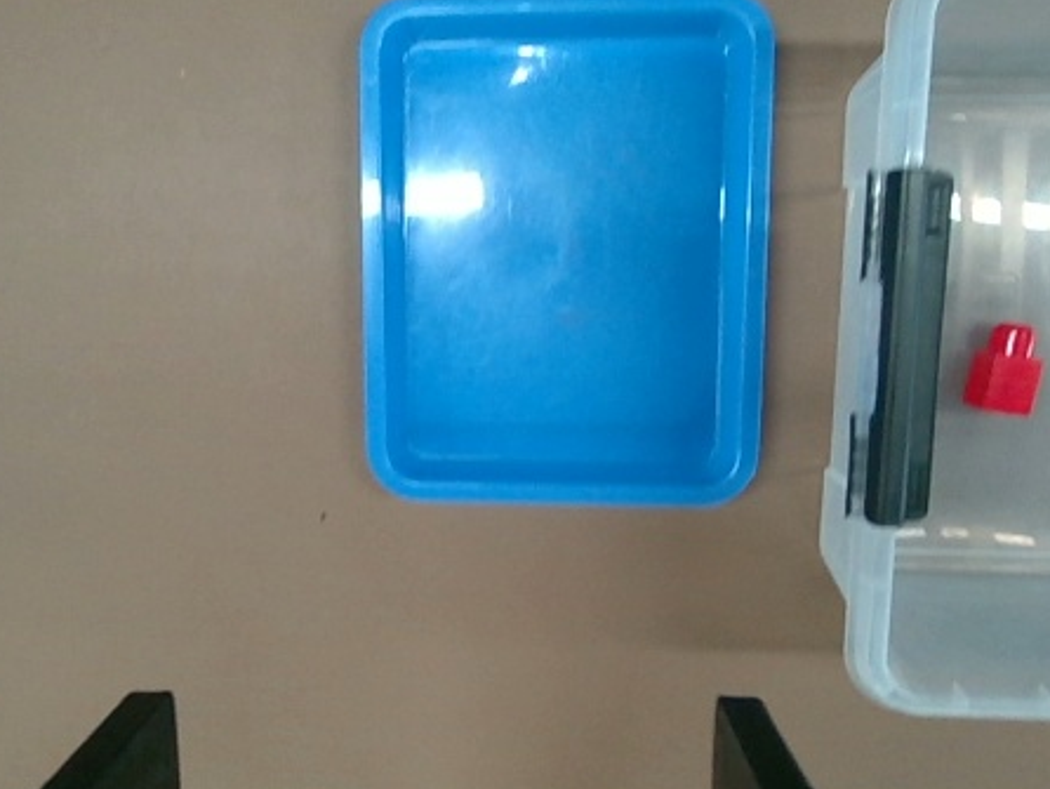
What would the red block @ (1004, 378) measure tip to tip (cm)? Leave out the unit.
5.8
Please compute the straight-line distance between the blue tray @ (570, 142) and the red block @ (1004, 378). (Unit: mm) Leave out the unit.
319
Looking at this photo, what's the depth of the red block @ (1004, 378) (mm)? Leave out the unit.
579
